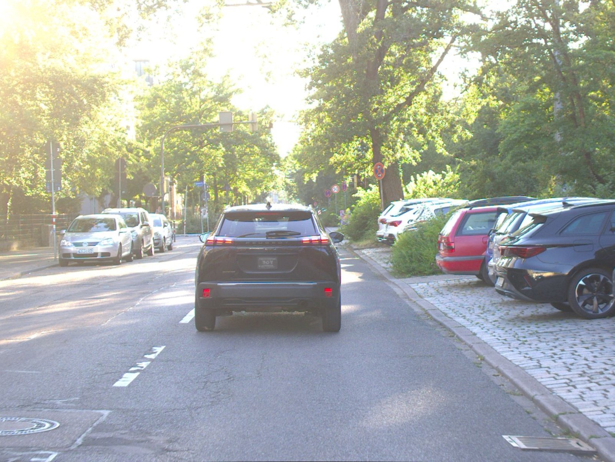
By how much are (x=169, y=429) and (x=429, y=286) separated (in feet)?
54.6

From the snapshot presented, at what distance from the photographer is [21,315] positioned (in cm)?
1885

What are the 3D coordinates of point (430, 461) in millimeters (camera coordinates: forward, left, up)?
(7876, -734, -1366)

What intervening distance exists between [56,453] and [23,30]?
32847 mm

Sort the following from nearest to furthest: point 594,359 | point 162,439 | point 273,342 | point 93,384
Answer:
1. point 162,439
2. point 93,384
3. point 594,359
4. point 273,342

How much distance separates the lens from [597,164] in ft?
113

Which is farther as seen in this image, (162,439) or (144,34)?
(144,34)

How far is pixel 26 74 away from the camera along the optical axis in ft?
133

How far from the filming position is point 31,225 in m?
53.5

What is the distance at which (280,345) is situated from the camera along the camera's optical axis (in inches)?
568

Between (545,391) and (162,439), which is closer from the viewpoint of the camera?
(162,439)

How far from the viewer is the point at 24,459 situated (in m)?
7.69

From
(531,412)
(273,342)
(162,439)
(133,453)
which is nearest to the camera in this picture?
(133,453)

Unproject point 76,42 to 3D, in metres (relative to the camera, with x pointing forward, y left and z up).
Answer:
(44.70, 7.85, 6.35)

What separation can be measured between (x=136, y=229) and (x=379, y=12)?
13.6 m

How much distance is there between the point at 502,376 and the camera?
1239 centimetres

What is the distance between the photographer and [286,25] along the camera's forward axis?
48.9 meters

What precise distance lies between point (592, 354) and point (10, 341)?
21.2ft

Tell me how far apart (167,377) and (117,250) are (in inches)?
1037

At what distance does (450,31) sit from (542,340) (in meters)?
27.7

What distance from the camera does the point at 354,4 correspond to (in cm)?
4625

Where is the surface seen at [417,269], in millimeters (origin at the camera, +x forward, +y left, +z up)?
(29596, -2476, -854)
